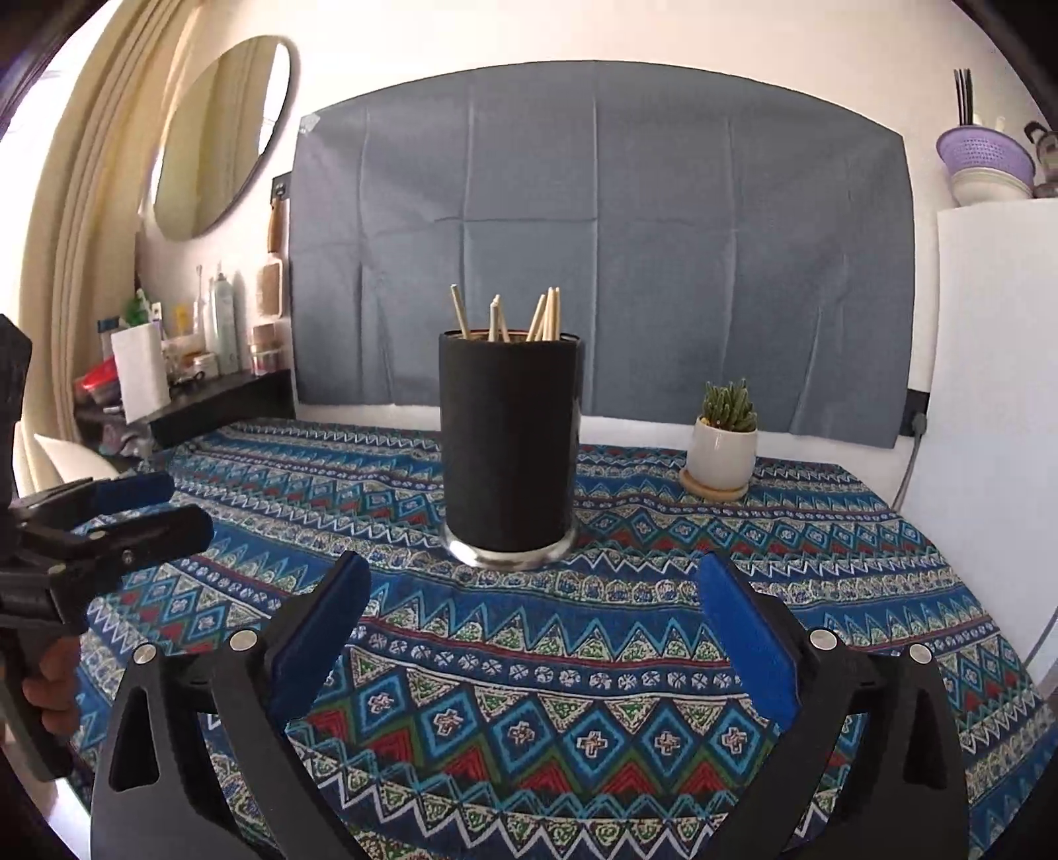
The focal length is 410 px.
Which way should the white pot at x=720, y=450 slide to get closer to the centre of the photo, left or right?

left

Does the right half of the photo contain more or less of the white pot at x=720, y=450 than the left half?

more

